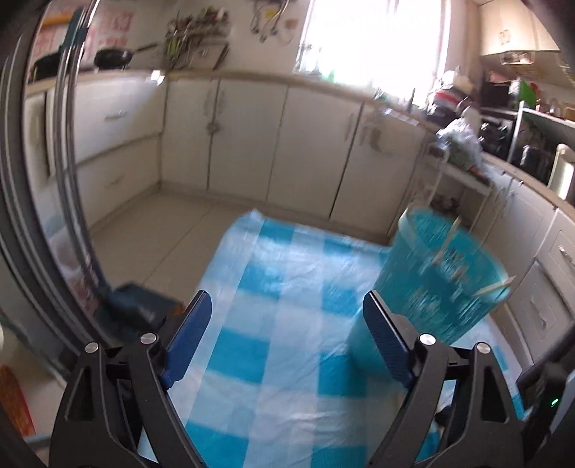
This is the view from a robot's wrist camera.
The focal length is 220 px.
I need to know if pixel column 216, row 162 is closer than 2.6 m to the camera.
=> yes
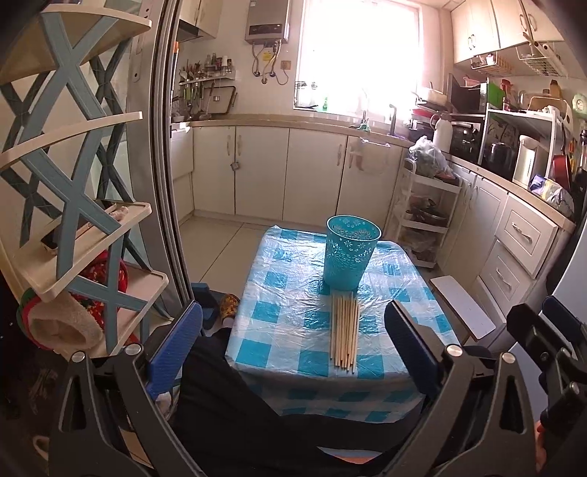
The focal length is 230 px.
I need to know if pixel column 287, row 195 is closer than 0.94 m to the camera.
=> no
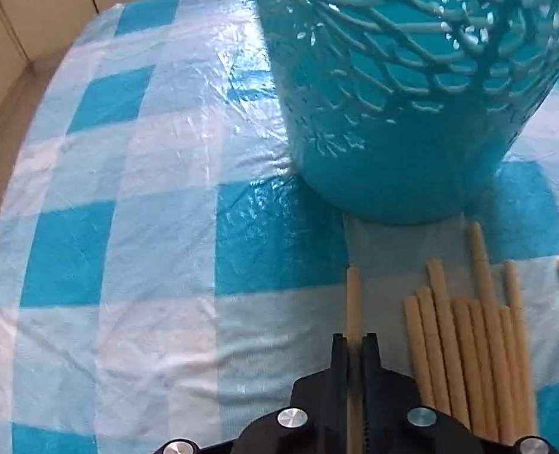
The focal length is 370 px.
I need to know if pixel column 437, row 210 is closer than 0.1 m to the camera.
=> no
